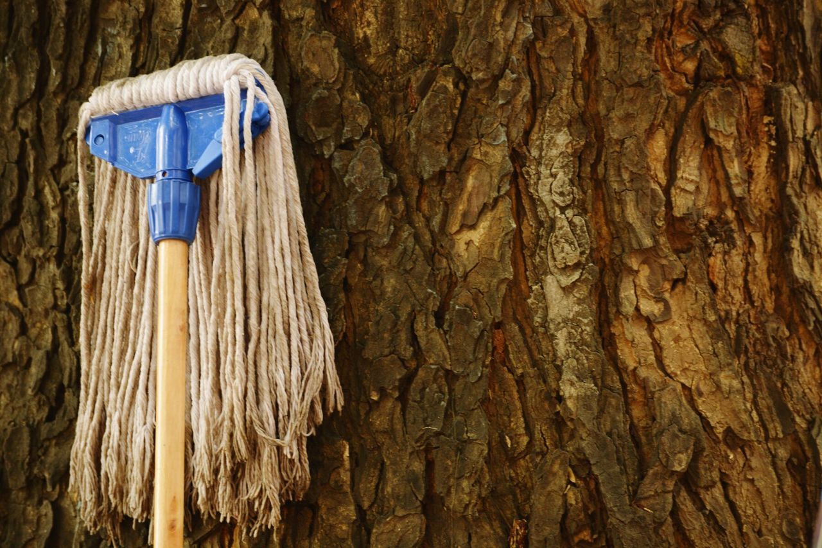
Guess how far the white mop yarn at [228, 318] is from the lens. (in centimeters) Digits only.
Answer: 92.1
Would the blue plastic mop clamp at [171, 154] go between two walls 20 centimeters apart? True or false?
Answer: true
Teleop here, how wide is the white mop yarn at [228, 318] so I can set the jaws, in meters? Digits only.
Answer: 0.200
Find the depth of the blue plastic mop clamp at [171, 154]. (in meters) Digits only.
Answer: 0.926
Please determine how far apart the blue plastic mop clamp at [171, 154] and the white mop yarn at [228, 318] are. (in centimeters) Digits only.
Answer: 14.1
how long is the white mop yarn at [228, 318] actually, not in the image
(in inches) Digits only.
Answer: 14.7
